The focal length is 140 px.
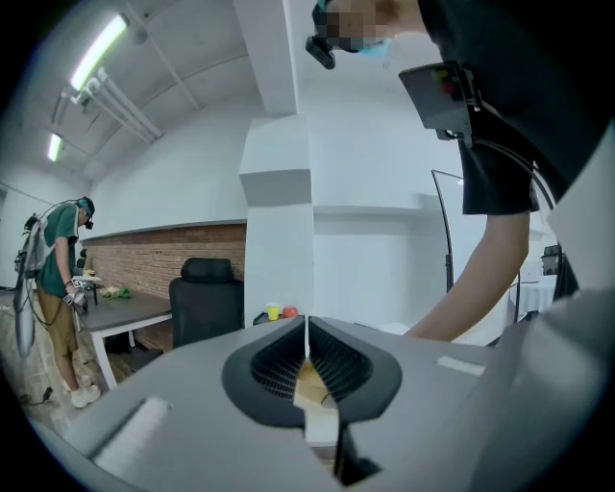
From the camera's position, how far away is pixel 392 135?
0.968 meters

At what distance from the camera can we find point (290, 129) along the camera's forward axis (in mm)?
797

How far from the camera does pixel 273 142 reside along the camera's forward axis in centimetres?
78.1

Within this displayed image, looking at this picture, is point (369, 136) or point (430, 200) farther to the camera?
point (369, 136)

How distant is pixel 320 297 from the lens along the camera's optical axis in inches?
37.48

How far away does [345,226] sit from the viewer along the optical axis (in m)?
1.012

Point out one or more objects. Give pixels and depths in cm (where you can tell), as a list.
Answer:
- black office chair (207, 303): 78.6 cm
- person (58, 283)

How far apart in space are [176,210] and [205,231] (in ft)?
1.064

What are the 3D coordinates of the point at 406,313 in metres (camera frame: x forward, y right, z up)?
(0.902, 0.747, -0.514)

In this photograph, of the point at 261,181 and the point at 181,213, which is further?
the point at 181,213

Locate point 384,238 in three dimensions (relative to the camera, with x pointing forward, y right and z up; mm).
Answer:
(987, 569, 47)

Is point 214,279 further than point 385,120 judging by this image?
No

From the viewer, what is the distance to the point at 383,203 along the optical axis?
0.878 meters

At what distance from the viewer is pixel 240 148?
101.7 centimetres

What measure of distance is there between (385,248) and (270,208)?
2.767 ft

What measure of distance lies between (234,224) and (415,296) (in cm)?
149.8

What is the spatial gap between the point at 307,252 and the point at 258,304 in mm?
423

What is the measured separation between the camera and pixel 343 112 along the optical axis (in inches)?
40.16
